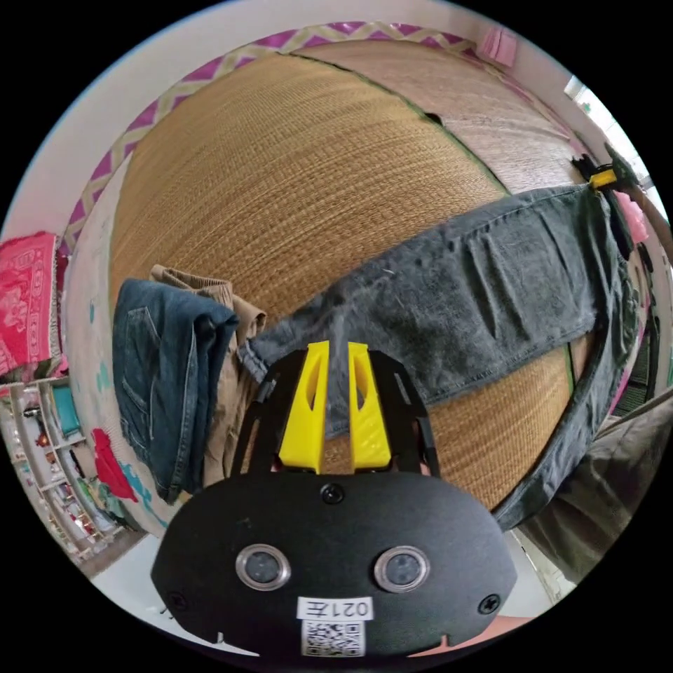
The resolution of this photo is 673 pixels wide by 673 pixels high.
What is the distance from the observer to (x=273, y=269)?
1.031 ft

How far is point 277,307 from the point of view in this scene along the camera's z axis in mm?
316

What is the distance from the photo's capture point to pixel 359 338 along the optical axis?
0.293 m

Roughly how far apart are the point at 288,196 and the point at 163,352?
34.0cm

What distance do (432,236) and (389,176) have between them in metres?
0.147

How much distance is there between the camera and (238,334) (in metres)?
0.295

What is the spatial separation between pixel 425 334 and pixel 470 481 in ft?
1.067

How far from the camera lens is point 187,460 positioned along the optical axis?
10.31 inches

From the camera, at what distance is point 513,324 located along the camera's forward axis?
0.263 meters

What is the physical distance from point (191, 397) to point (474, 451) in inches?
19.32

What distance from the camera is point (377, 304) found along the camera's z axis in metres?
0.285

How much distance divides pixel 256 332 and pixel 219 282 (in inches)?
4.11

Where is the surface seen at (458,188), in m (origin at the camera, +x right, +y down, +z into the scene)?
(0.223, -0.292, 0.269)

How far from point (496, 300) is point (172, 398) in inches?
21.20

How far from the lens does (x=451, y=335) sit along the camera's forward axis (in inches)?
10.77

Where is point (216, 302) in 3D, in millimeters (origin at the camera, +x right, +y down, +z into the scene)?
(-170, -53, 236)

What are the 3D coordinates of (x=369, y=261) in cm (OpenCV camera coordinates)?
(4.4, -12.6, 29.4)

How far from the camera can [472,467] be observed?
0.939ft
